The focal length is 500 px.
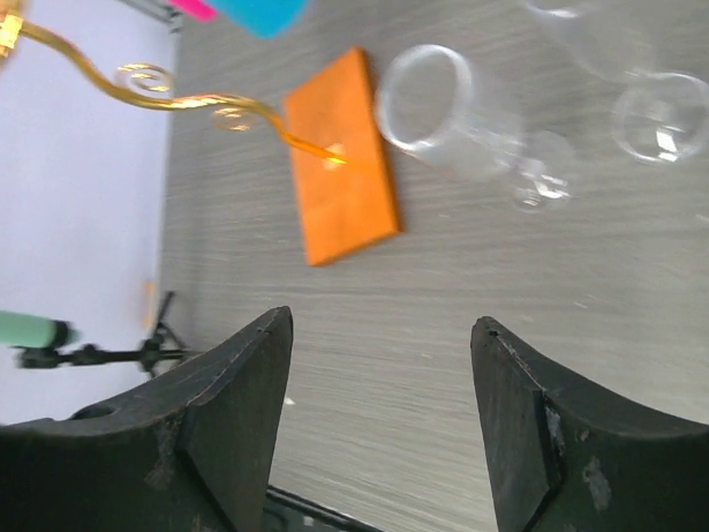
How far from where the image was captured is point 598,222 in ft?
1.216

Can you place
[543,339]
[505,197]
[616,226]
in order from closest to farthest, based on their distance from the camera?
[616,226], [543,339], [505,197]

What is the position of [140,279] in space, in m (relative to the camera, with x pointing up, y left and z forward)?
(-0.023, 0.361, 0.868)

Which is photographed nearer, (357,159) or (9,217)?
(357,159)

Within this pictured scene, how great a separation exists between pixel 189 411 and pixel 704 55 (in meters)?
0.410

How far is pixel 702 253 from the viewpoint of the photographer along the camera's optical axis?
1.060 ft

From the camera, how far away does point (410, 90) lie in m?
0.281

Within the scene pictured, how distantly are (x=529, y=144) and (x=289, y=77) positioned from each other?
1.122 feet

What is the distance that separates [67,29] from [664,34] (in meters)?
0.817

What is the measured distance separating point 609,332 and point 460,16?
323 mm

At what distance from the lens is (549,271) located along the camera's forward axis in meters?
0.392

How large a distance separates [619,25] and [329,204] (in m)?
0.364

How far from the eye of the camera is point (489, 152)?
29.1 centimetres

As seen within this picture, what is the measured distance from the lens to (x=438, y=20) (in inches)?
19.18

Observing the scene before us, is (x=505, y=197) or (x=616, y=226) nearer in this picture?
(x=616, y=226)

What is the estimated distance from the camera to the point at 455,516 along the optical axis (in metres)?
0.428

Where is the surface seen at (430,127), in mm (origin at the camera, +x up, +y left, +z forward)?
(76, -42, 273)

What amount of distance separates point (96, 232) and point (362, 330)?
52.7cm

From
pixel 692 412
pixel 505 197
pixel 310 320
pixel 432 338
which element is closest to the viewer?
pixel 692 412

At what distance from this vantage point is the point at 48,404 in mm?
762

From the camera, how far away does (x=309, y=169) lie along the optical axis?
1.839 feet

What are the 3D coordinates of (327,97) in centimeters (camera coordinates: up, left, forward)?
(18.5, 2.8, 55.2)
